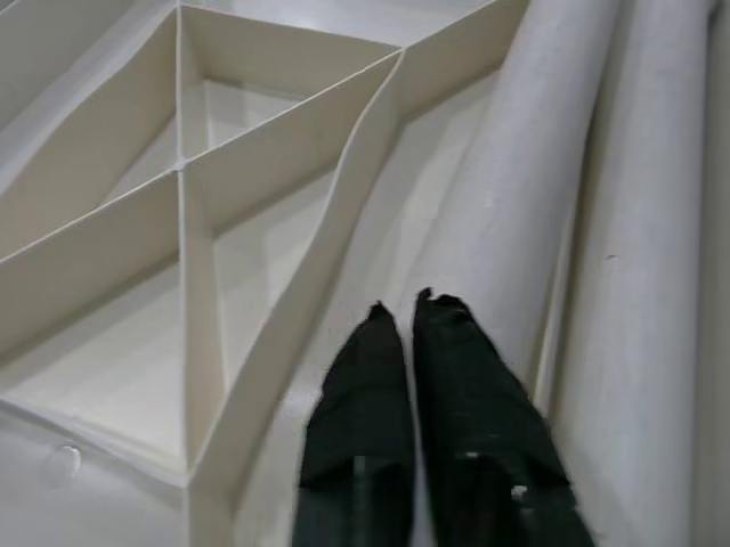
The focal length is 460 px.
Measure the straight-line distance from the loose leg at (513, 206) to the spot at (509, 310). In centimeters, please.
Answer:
That's roughly 3.1 centimeters.
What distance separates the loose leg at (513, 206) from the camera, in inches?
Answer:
Roughly 4.9 inches from the viewpoint.
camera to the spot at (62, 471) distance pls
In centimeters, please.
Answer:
I'd estimate 12.7 centimeters.
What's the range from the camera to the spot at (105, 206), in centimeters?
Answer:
Somewhere near 14.1 centimeters.
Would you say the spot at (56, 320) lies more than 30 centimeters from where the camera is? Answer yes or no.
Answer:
No.
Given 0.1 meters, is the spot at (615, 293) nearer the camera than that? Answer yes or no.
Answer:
No.
